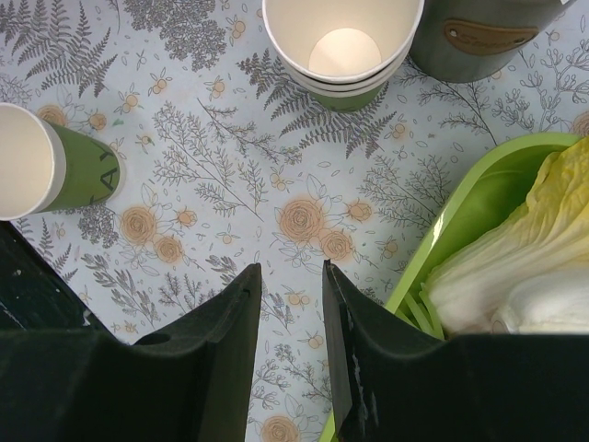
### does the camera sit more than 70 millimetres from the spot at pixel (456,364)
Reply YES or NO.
NO.

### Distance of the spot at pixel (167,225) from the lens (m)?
0.372 metres.

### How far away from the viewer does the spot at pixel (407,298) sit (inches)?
10.8 inches.

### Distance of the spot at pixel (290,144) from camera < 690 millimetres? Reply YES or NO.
YES.

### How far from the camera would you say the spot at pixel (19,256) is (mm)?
405 millimetres.

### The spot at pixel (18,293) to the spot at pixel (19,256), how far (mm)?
42 millimetres.

